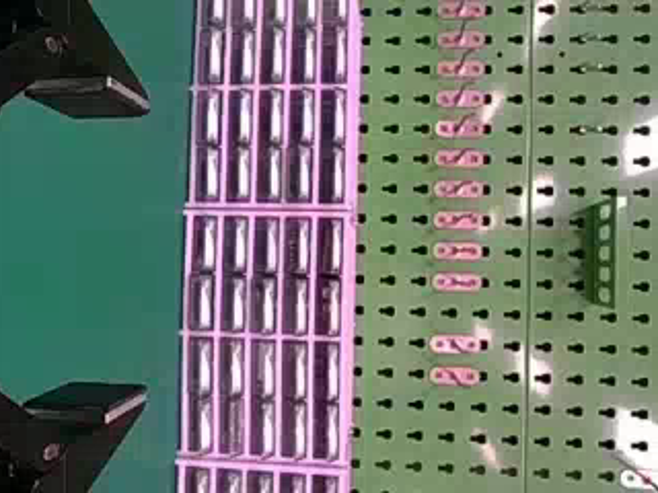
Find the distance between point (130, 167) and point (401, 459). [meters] Looks like 0.58 m.
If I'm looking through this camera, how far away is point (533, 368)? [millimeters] Looks like 684 mm.
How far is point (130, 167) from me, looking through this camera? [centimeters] It's 49 cm away.
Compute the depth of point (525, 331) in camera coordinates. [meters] Maybe 0.69 m.
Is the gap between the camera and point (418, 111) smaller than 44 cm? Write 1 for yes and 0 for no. 0
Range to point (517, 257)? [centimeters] 70 cm.
